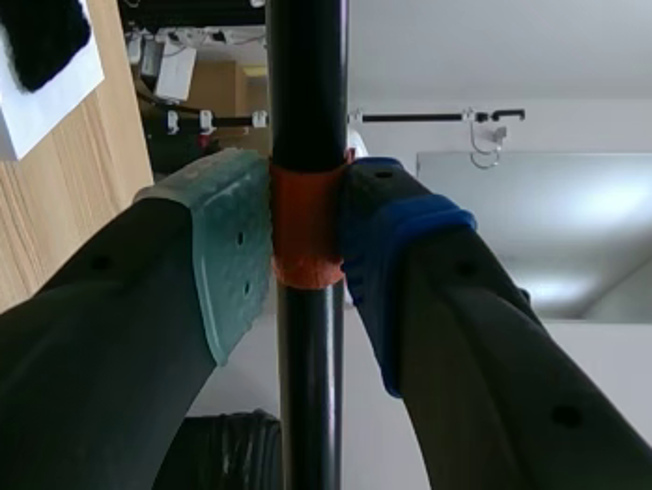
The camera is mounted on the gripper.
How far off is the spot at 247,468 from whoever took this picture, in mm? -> 2352 millimeters
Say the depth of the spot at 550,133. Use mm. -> 2697 millimeters
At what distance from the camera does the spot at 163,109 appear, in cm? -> 219.9 centimeters
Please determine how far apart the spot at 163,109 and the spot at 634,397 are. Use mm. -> 1835 millimeters
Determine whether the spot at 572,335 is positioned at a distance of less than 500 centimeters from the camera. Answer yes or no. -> yes
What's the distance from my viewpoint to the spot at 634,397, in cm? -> 251.8 centimeters
